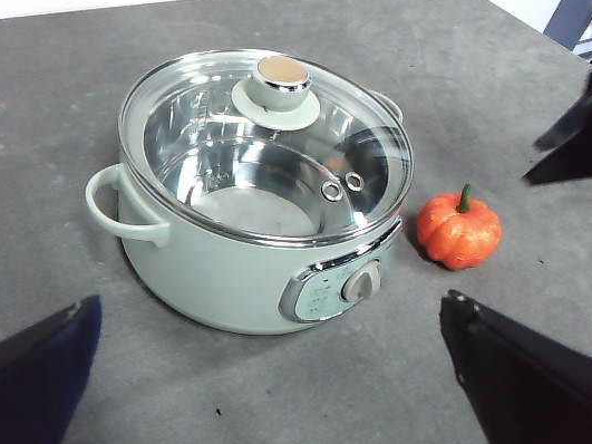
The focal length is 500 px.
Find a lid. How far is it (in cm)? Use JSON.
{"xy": [263, 147], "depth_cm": 50.1}
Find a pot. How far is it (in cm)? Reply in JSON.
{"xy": [261, 175], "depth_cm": 52.6}
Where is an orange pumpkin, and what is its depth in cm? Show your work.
Pixel: (459, 231)
Opposite edges: (431, 200), (484, 259)
Size in pixels = √((484 − 431)² + (259 − 200)²) = 79 px
Physical size ≈ 7.8 cm
Distance from the camera = focal length × physical size ÷ size in pixels = 500 × 7.8 ÷ 79 = 49.4 cm
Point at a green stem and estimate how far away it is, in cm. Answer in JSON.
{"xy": [464, 206], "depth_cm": 51.1}
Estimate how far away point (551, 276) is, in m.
0.546
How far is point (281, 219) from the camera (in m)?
0.513
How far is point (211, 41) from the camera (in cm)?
77.5
